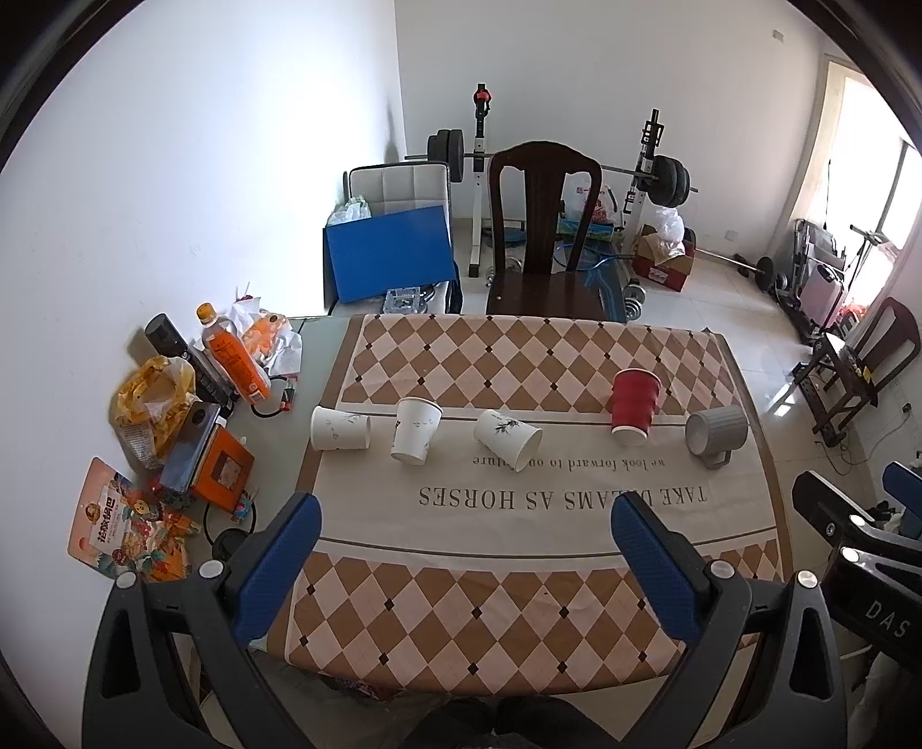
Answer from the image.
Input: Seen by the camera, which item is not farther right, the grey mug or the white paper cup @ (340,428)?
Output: the white paper cup
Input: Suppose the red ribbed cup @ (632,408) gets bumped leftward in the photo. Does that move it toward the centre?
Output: yes
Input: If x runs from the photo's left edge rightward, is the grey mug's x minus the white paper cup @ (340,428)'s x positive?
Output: yes
